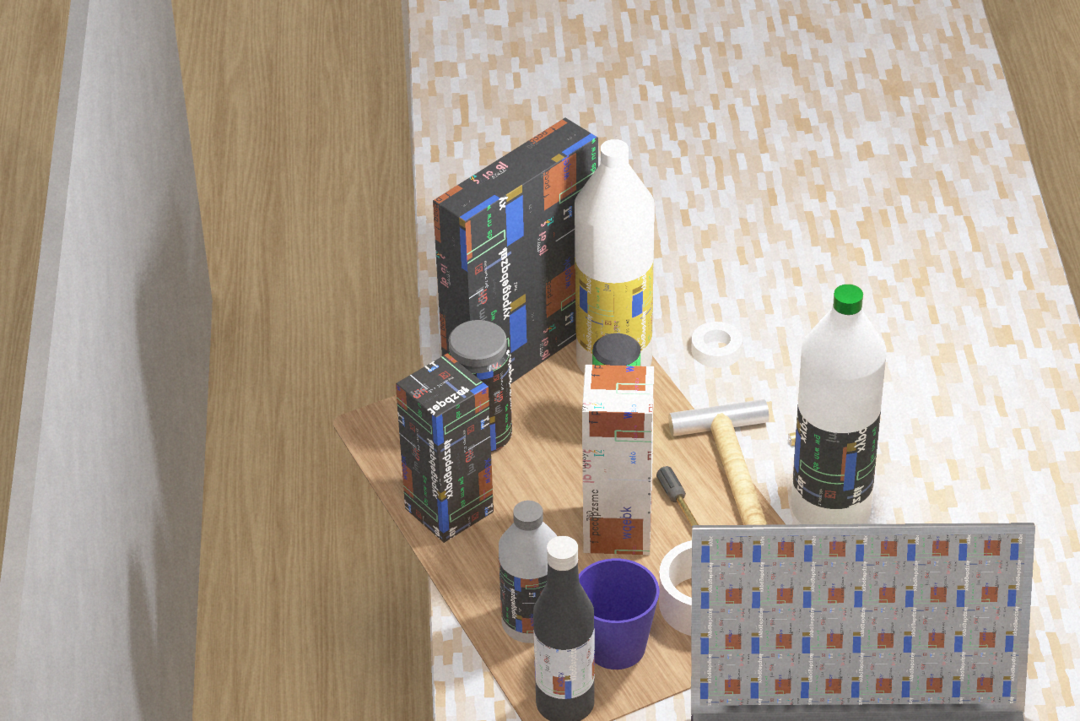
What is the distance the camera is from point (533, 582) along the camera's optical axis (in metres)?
2.710

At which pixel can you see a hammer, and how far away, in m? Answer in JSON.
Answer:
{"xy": [728, 447], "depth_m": 2.943}

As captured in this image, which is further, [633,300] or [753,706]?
[633,300]

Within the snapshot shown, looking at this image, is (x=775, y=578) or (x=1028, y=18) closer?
(x=775, y=578)

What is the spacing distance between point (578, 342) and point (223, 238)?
4.283ft

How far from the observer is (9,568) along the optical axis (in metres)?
2.261

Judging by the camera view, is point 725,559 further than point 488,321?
No

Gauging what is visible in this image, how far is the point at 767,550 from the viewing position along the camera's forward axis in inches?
103.22

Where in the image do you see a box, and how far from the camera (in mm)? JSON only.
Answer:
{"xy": [445, 447], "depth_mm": 2787}

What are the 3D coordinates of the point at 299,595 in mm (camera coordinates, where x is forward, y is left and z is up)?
(3668, 333, -324)

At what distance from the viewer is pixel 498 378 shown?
2902 mm

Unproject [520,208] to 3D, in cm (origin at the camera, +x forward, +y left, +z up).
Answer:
(289.9, 2.2, 16.6)

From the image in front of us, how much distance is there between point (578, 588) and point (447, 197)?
19.82 inches

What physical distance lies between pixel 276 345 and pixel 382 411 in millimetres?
1036

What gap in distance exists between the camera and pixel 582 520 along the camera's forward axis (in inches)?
114.20

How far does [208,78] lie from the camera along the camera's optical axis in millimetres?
4532

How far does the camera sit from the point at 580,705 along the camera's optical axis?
268.1 centimetres

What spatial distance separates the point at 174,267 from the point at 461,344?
811mm

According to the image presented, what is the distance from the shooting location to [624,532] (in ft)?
9.312
